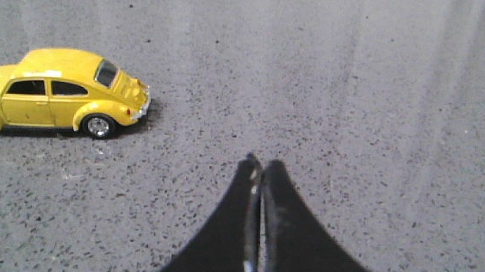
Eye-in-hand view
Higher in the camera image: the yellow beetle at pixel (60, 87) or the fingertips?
the yellow beetle at pixel (60, 87)

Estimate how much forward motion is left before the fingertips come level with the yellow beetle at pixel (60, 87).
127 mm

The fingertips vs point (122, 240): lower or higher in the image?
higher

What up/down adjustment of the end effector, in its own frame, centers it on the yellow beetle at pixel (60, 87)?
21 mm down

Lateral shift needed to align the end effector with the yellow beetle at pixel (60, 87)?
114 mm to the left

